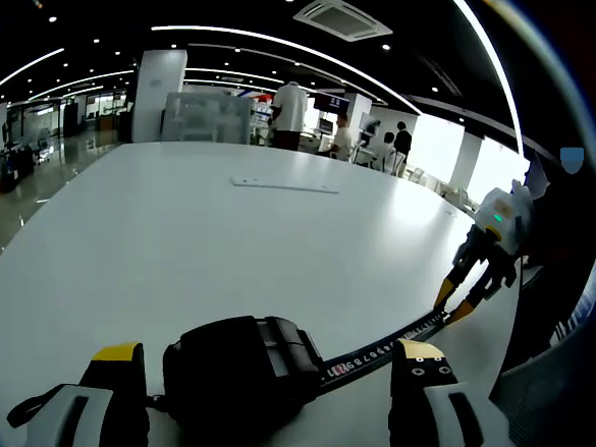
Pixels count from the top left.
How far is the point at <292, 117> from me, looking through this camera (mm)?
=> Roughly 2335 mm from the viewpoint.
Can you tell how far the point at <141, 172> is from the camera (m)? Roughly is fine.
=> I'd estimate 0.40 m.
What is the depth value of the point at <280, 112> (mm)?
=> I'd say 2333 mm.
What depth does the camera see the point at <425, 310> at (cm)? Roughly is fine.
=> That's 23 cm.
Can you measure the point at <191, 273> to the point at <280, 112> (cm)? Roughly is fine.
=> Roughly 254 cm in a straight line.
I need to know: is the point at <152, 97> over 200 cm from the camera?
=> yes
